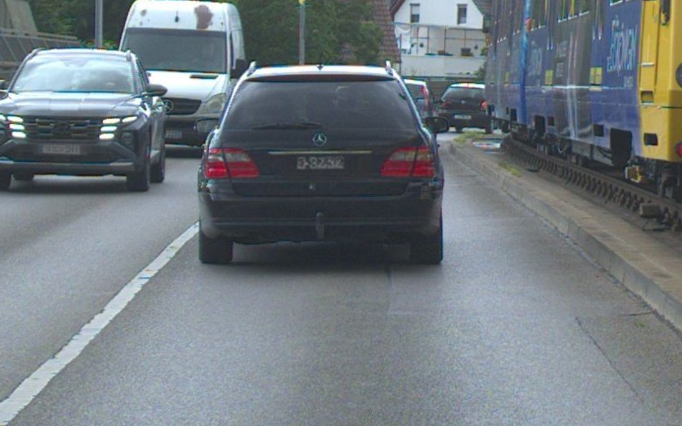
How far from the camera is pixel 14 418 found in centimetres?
1244

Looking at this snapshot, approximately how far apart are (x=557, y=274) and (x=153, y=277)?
9.53 feet

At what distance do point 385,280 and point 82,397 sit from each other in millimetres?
7259

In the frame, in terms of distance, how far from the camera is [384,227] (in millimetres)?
19940

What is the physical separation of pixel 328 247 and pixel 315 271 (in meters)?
1.20

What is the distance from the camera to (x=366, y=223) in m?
19.9

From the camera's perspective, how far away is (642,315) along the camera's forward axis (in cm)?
1766

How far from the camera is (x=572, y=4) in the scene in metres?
36.6

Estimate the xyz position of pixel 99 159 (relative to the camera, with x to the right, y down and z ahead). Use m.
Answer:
(-2.78, -0.61, 33.60)

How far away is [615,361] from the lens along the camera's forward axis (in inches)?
594

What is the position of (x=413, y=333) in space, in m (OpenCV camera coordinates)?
(0.41, 0.68, 16.43)

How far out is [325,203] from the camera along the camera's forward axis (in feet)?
65.3

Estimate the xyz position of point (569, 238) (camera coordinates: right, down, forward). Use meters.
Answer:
(1.96, 0.22, 24.99)

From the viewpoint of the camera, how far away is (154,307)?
59.3ft

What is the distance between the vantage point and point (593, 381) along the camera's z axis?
46.6 feet
